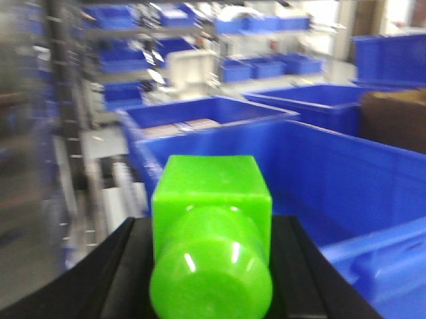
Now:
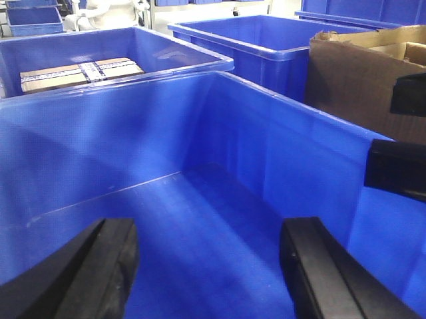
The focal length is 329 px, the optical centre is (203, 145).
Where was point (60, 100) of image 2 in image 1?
[180, 137]
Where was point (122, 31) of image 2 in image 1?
[207, 99]
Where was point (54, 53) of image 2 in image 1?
[157, 116]
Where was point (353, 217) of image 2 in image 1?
[392, 211]
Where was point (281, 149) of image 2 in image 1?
[336, 170]
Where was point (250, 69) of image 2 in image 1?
[311, 121]
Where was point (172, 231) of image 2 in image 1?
hidden
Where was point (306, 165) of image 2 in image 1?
[355, 179]
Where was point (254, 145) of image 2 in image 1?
[316, 171]
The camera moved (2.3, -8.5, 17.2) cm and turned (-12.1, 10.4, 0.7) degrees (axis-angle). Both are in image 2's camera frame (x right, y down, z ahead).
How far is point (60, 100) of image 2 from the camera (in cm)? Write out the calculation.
Same point in image 1: (180, 137)
Lens distortion: small
Without the rotation = (180, 137) rotated by (12.1, -10.4, -0.7) degrees = (116, 65)
Parallax in x = 116 - 60 = 56 px
Pixels from centre = 116 - 203 = -87 px
Depth = (focal length · move right - pixels from centre · move ahead) / parallax = (329 · 2.3 - (-87) · 17.2) / 56 = (756.7 - (-1496.4)) / 56 = 2253.1 / 56 = 40.2 cm
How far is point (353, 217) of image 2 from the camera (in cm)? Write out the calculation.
Same point in image 1: (392, 211)
Lens distortion: small
Without the rotation = (392, 211) rotated by (12.1, -10.4, -0.7) degrees = (317, 136)
Parallax in y = 136 - 217 = -81 px
Pixels from centre = 136 - 145 = -9 px
Depth = (focal length · move down - pixels from centre · move ahead) / parallax = (329 · (-8.5) - (-9) · 17.2) / (-81) = (-2796.5 - (-154.8)) / (-81) = -2641.7 / (-81) = 32.6 cm
